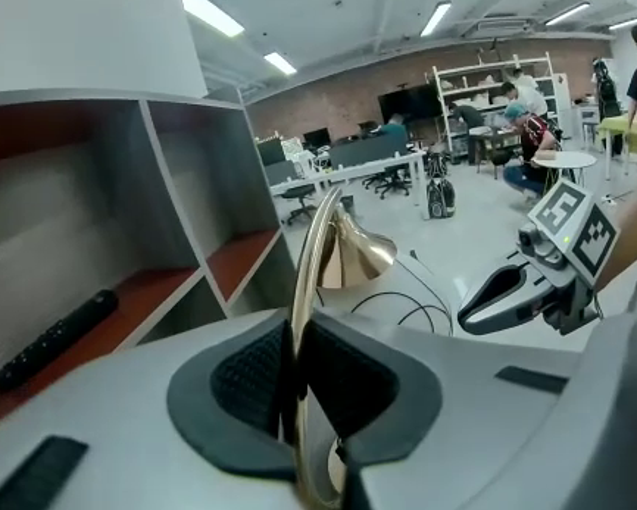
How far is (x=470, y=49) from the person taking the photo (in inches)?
124.00

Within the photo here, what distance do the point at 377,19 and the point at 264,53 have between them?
2.03 m

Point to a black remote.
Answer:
(53, 337)

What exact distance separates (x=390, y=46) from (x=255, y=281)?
550.6 centimetres

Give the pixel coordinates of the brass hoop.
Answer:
(306,271)

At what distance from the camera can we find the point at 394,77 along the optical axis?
3.74m

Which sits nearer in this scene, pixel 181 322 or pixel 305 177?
pixel 181 322

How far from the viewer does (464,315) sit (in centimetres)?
25.1

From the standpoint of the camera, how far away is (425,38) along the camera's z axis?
10.316 feet

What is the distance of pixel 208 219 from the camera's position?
0.44 meters

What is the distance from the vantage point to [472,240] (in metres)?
1.95

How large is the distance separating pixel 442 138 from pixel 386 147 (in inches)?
114.31

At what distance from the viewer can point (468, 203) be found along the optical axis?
8.395 ft

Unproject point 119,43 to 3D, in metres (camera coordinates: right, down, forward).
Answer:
(-0.352, -0.360, 0.183)

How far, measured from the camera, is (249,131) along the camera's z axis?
1.276ft

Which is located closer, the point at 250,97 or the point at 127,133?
the point at 127,133

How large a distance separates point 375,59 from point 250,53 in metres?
2.83

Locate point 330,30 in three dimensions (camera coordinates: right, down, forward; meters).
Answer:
(0.317, -3.600, 2.472)

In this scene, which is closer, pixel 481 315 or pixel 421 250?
pixel 481 315
